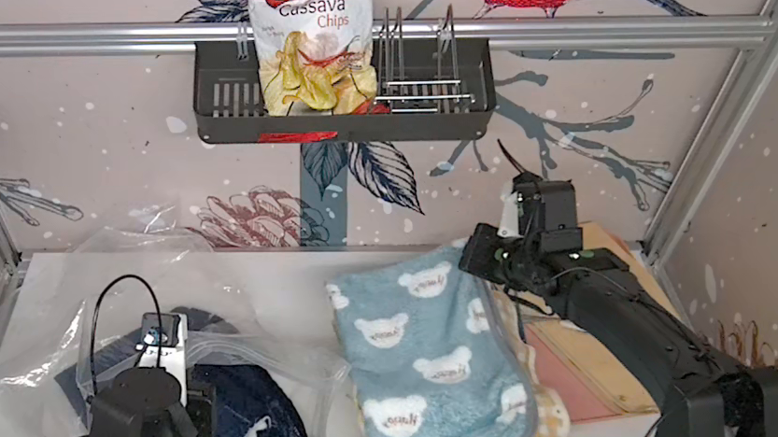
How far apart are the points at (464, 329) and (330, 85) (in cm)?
37.0
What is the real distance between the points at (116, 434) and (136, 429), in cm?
1.7
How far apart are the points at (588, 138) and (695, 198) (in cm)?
21.4
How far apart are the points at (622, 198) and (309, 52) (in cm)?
69.6
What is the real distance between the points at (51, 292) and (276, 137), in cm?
52.5
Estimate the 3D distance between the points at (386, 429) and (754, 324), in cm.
61.9
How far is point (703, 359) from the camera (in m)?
0.565
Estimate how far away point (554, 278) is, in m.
0.709
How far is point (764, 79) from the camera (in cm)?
98.2
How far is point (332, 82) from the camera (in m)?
0.891
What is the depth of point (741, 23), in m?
0.935
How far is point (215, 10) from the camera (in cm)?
96.4
